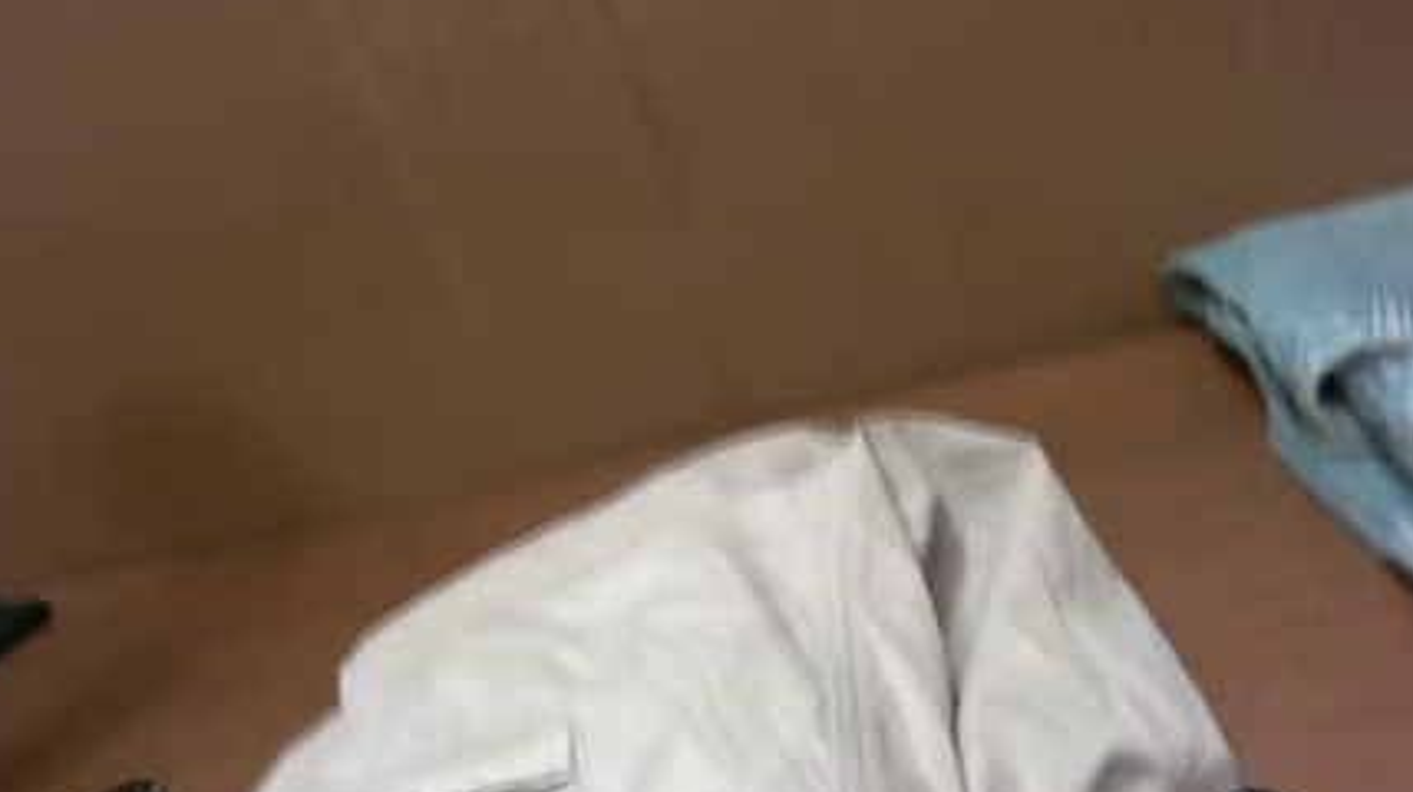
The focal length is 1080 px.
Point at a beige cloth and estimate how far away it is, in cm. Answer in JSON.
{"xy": [754, 780], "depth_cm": 24.8}
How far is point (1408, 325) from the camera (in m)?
0.390
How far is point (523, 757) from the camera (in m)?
0.269
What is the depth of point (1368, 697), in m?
0.324
